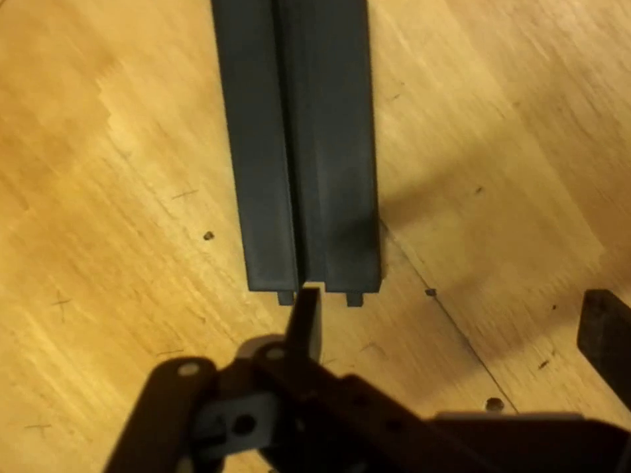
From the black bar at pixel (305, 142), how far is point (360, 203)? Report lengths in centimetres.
3.6

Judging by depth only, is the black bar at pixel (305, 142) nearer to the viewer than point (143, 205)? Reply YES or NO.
YES

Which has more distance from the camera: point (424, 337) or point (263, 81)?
point (424, 337)

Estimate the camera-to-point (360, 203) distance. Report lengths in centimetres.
21.3

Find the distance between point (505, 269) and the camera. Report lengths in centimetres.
21.8

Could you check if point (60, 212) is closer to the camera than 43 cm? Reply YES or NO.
YES

